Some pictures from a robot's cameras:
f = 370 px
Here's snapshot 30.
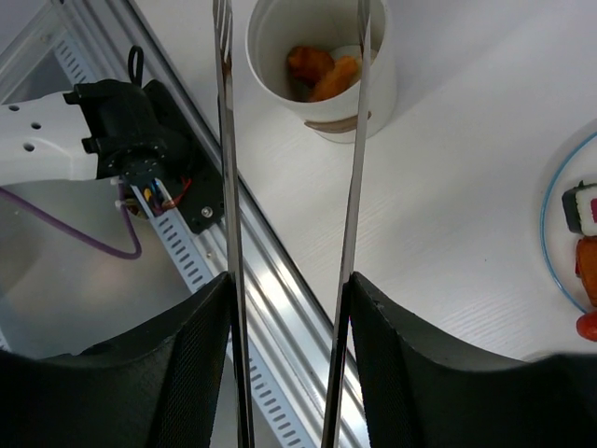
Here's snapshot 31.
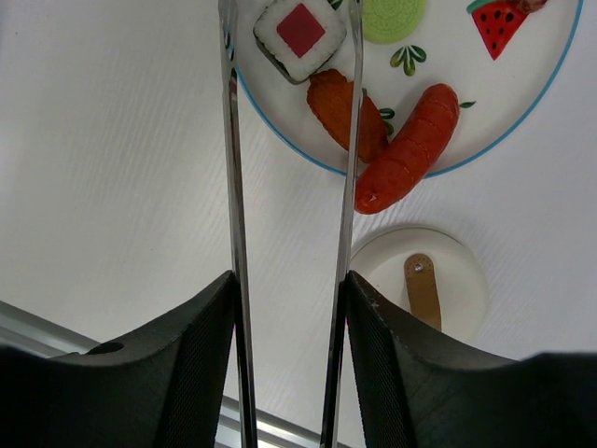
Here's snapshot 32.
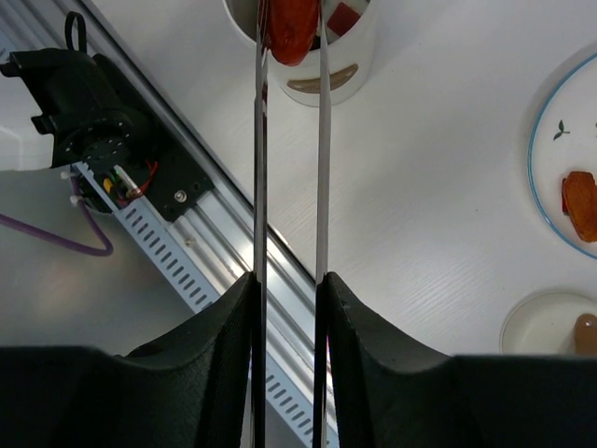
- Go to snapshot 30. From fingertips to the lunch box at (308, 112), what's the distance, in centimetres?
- about 16.9 cm
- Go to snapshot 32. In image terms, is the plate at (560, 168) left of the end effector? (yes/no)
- no
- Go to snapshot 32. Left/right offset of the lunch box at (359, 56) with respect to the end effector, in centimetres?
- 5.1 cm to the right
